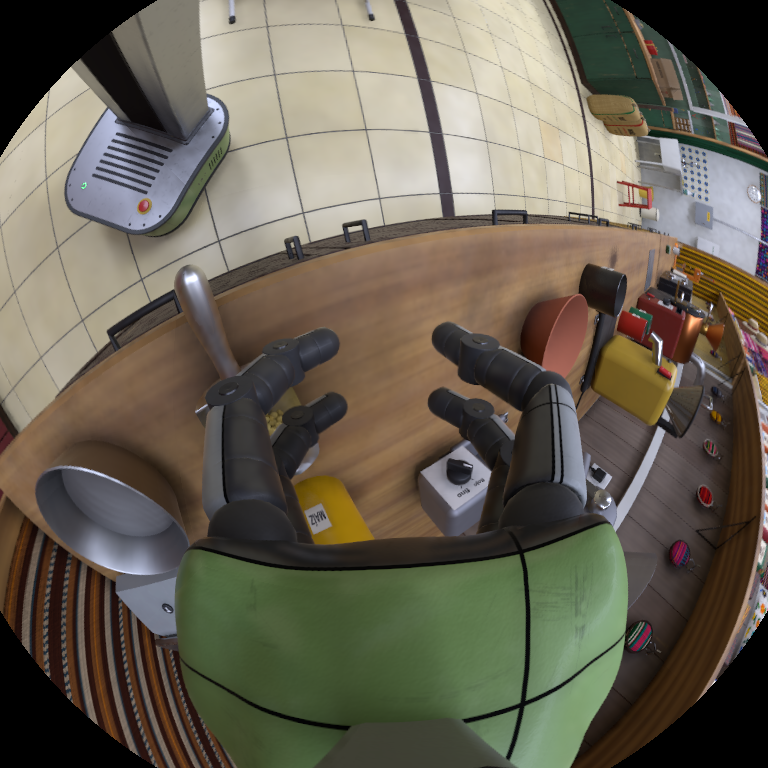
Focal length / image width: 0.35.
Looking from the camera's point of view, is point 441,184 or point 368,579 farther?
point 441,184

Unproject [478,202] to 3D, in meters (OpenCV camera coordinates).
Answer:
(0.506, -0.973, 1.151)

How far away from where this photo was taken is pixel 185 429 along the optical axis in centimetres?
18.6

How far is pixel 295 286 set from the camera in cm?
18.5

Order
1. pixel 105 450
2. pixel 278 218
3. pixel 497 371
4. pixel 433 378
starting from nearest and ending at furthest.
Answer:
pixel 497 371 → pixel 105 450 → pixel 433 378 → pixel 278 218

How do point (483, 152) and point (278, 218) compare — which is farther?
point (483, 152)

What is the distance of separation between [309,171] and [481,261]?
91.5cm

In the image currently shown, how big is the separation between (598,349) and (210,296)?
79.3cm

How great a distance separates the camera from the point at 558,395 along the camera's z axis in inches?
2.60

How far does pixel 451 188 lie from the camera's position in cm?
105.0

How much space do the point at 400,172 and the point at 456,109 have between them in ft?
1.87

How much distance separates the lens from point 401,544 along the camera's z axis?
3.6 cm

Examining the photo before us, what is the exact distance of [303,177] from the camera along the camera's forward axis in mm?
762

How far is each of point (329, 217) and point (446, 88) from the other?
999mm

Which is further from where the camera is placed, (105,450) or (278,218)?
(278,218)

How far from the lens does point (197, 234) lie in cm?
68.2

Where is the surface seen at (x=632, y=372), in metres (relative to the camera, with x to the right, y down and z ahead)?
(0.618, -0.029, 0.466)

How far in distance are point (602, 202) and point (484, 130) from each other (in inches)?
81.14

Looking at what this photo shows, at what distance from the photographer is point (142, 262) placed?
2.000 ft

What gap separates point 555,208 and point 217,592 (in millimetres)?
2369

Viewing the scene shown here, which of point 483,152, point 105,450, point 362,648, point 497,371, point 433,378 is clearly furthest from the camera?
point 483,152

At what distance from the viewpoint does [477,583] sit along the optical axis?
25 mm

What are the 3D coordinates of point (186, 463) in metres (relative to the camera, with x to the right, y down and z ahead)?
(-0.186, 0.075, 0.198)
